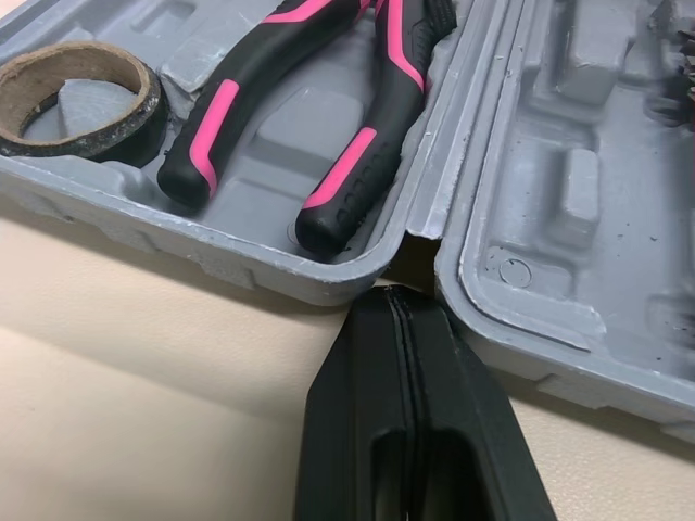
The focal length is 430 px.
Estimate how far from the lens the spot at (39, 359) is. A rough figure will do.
Maybe 4 in.

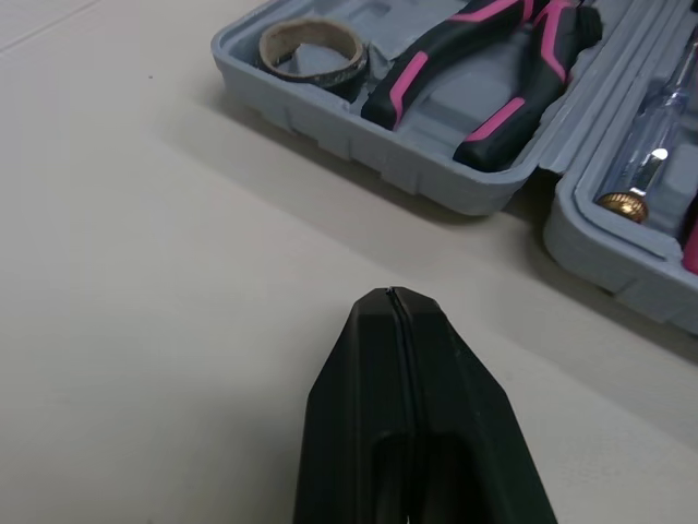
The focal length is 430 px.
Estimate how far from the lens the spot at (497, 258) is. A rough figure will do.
Maybe 5 in.

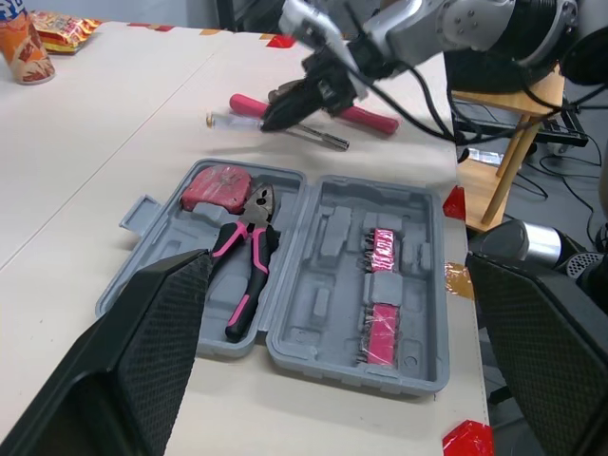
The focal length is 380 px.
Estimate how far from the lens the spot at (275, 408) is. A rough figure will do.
Maybe 9 in.

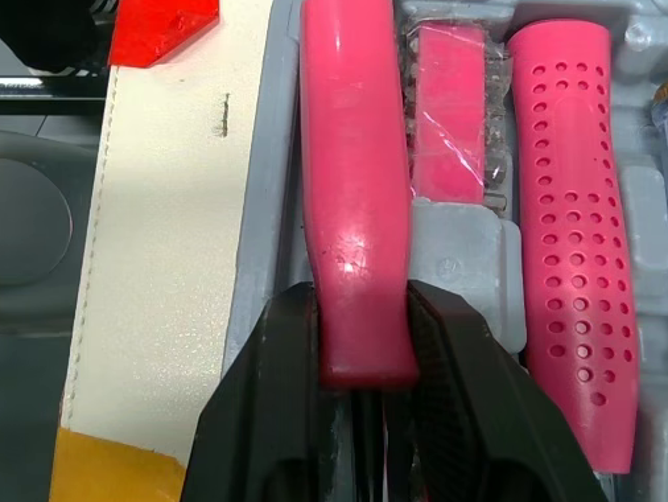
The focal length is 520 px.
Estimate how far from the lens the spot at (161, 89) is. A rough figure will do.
Maybe 6 in.

